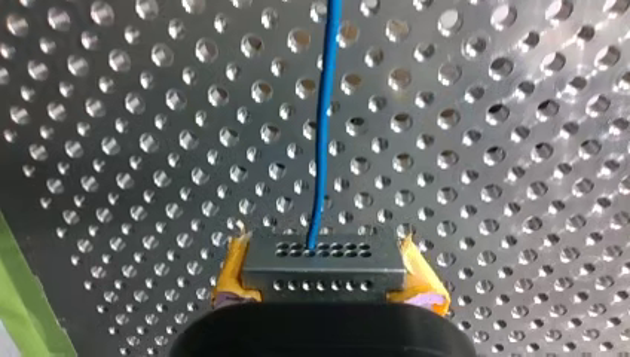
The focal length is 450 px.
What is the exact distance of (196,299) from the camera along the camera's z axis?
271 mm

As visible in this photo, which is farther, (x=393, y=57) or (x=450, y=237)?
(x=450, y=237)

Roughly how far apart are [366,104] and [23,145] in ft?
0.563

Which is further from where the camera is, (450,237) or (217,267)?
(217,267)

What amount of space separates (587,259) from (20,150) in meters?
0.293

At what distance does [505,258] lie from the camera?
233mm

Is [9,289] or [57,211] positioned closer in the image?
[57,211]

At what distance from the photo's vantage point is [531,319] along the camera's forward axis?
0.832ft

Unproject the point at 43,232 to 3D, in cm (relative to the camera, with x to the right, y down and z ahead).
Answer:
(-15.4, 2.4, 25.4)

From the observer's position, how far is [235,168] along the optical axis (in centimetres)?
22.4

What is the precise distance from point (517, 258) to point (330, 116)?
123 millimetres

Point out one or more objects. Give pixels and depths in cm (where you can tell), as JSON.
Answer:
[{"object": "blue cable", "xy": [323, 125]}, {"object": "connector", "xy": [324, 267]}, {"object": "perforated table", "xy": [482, 149], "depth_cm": 20.2}]

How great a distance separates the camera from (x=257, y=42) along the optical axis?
188 mm

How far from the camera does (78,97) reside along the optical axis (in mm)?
208

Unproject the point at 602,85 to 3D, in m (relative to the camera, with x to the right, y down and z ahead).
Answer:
(0.116, -0.043, 0.183)

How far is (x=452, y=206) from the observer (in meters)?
0.219

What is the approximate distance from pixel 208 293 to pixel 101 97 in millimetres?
126

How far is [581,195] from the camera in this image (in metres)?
0.210
